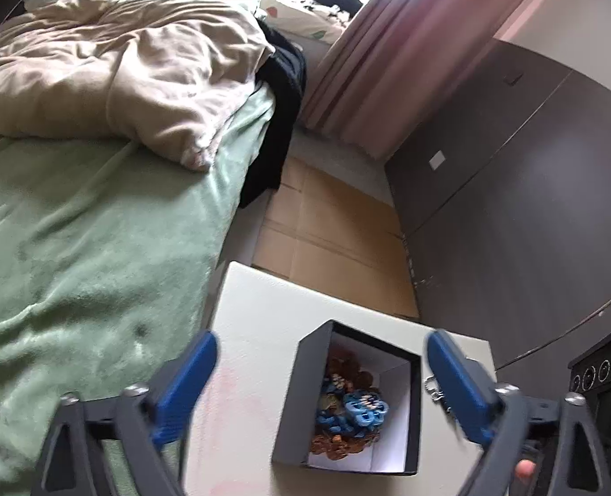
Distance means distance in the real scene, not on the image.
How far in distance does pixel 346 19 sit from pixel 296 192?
3.455 feet

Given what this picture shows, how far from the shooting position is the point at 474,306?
31.01 inches

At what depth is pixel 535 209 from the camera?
2.153 feet

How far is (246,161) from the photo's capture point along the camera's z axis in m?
0.404

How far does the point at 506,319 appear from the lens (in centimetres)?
65.1

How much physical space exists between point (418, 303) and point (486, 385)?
1.076m

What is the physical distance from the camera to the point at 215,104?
38.0 centimetres

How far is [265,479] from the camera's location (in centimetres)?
15.5

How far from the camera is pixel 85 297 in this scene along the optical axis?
168 mm

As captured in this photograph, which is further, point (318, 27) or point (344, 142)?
point (344, 142)

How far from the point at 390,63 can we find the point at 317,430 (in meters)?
1.555

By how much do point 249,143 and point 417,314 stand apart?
0.923 meters

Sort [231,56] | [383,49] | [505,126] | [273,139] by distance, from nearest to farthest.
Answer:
[231,56], [273,139], [505,126], [383,49]

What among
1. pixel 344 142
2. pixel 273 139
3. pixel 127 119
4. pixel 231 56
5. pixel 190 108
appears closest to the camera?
pixel 127 119

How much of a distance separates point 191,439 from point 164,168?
28.2cm

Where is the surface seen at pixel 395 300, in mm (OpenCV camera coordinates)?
(351, 206, 1021)

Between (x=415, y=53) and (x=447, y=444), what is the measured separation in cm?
158.2

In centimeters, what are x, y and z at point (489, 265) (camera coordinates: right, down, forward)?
(62.3, 5.8, 78.3)

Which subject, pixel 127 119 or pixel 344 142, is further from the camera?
pixel 344 142

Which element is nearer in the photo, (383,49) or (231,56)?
(231,56)

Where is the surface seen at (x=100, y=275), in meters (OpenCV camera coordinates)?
(-0.175, 0.022, 0.185)

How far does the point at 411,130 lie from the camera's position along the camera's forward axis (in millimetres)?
1469

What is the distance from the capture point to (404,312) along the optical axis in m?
1.005
